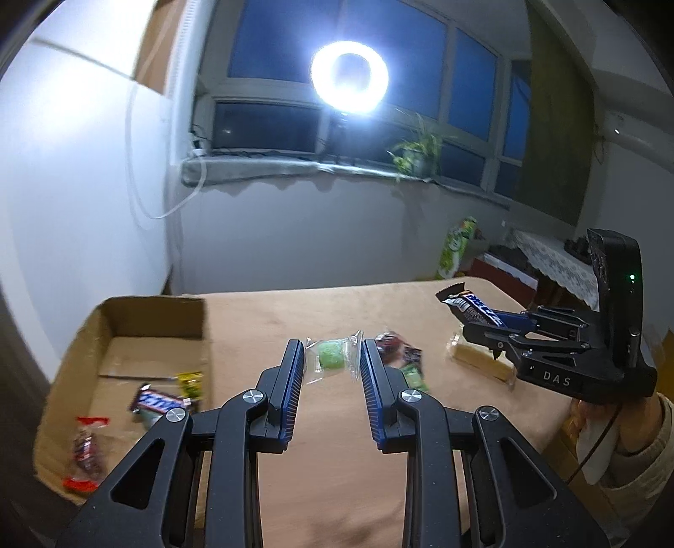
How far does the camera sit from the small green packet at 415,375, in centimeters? 30.3 cm
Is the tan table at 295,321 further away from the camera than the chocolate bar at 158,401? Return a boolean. true
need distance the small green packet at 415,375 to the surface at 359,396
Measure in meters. 0.079 m
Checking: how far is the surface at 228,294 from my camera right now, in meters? 0.415 m
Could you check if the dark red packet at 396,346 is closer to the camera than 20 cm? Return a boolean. false
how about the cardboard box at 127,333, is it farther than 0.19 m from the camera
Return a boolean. true
